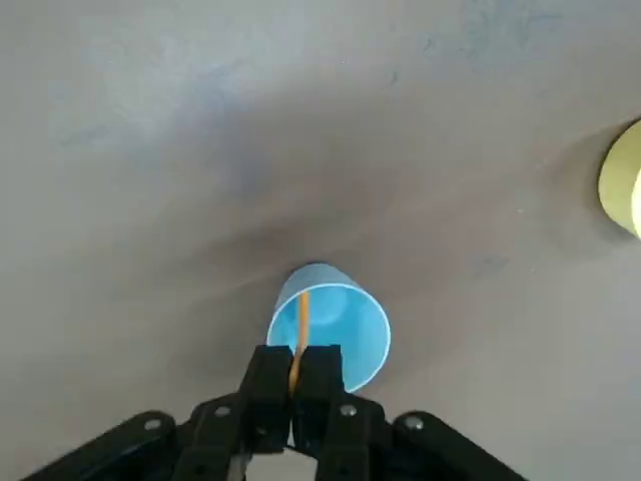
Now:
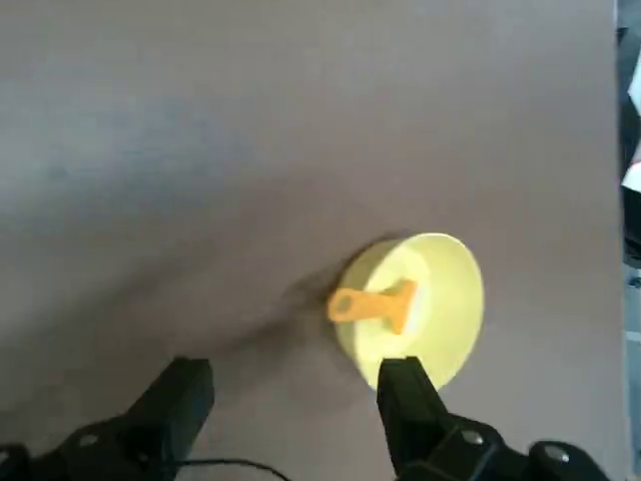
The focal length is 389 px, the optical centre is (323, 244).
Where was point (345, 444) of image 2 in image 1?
[580, 288]
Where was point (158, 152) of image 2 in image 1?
[498, 23]
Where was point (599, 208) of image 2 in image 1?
out of view
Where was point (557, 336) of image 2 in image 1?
out of view
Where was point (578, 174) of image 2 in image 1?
out of view
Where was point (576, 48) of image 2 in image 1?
out of view
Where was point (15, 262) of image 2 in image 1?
[402, 104]
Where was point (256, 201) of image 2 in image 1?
[560, 67]
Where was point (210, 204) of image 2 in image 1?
[525, 68]
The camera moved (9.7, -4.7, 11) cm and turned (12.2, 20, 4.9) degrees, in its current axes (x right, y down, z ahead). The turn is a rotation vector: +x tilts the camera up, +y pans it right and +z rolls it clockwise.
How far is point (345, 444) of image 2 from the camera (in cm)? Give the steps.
Same point in image 1: (580, 288)
Lens distortion: small
Without the rotation = (580, 288) rotated by (-12.2, -20, -4.9) degrees = (427, 348)
Disparity in y = 348 - 444 = -96 px
Pixels from centre = 348 - 244 = 104 px
Depth = (focal length * move down - pixels from centre * move ahead) / disparity = (389 * (-4.7) - 104 * 11) / (-96) = (-1828.3 - 1144) / (-96) = -2972.3 / (-96) = 31.0 cm
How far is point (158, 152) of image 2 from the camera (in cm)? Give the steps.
Same point in image 1: (498, 23)
Lens distortion: small
Without the rotation = (498, 23) rotated by (-12.2, -20, -4.9) degrees = (331, 128)
Disparity in x = 331 - 158 = 173 px
Pixels from centre = 331 - 323 = 8 px
Depth = (focal length * move right - pixels from centre * move ahead) / disparity = (389 * 9.7 - 8 * 11) / 173 = (3773.3 - 88) / 173 = 3685.3 / 173 = 21.3 cm
